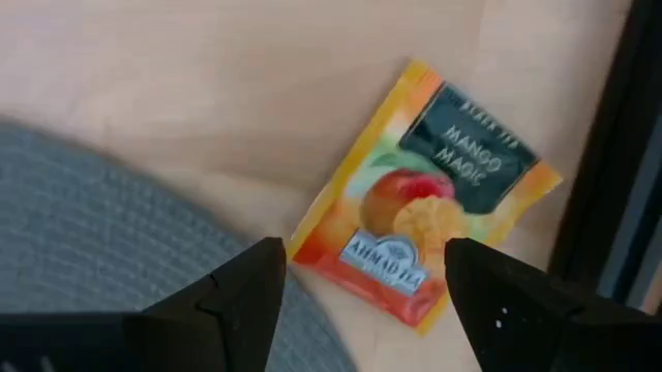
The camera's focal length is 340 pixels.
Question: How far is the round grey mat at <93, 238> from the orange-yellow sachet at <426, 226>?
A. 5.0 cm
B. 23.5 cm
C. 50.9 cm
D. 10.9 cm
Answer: D

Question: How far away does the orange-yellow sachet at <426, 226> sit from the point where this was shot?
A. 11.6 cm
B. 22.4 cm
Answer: A

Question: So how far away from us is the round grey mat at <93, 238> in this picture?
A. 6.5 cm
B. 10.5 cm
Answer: B

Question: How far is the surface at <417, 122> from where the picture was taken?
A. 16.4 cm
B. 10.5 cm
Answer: B

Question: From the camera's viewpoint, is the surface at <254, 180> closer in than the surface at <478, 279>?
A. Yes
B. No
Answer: B

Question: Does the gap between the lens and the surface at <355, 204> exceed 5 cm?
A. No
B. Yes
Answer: B

